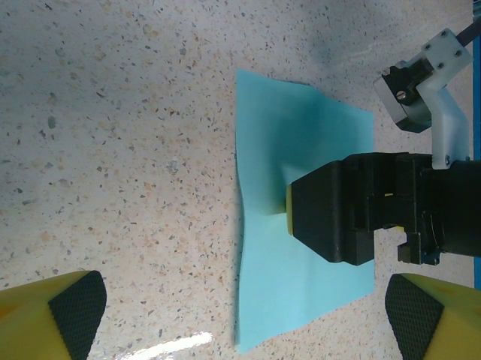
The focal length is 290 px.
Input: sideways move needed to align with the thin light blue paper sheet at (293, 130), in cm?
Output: Right: 3.9 cm
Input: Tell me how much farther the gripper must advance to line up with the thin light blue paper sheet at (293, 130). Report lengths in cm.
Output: 16.6 cm
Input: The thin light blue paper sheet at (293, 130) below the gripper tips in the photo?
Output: No
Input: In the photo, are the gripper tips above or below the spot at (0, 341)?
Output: Above
